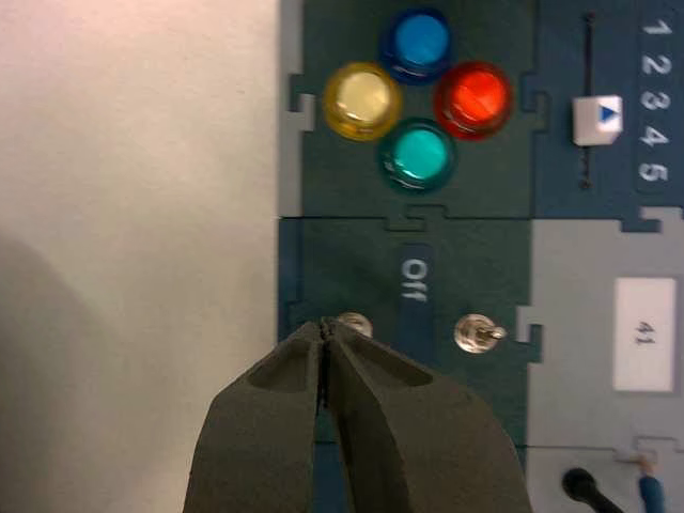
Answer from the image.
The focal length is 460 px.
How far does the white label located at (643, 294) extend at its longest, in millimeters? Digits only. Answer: 49
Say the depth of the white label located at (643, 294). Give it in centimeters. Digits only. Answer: 19.4
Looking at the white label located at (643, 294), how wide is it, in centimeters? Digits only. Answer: 2.5
